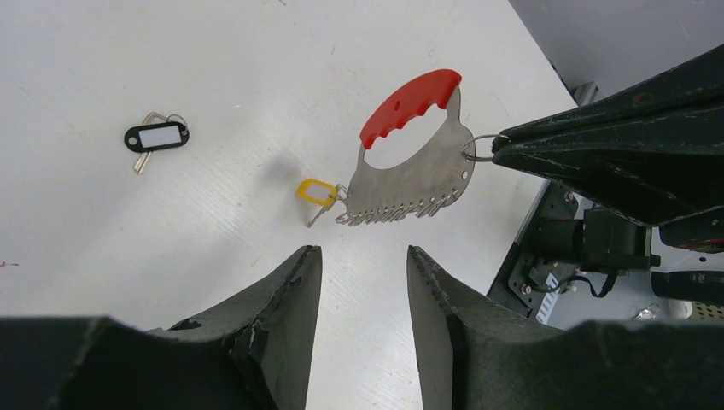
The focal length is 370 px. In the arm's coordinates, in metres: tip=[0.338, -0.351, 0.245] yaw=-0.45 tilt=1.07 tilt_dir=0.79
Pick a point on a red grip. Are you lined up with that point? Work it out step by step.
Red grip: at (430, 89)
Where the gripper would land if lowered straight down: (244, 248)
Error right in the image ~ 0.062 m
Error up in the image ~ 0.093 m
Image right, in the arm's axes = (cos(yaw), sin(yaw)) = (cos(-0.45), sin(-0.45)) = (0.900, -0.435)
Image up, in the arm's axes = (-sin(yaw), cos(yaw)) = (0.435, 0.900)
Move = error right * image right + error up * image up = 0.062 * (0.900, -0.435) + 0.093 * (0.435, 0.900) = (0.096, 0.057) m
Goal = tip + move = (0.338, -0.351) + (0.096, 0.057) = (0.434, -0.294) m
Length of the move = sqrt(0.096**2 + 0.057**2) = 0.112 m
Lined up (within 0.02 m)? 0.112 >= 0.02, so no
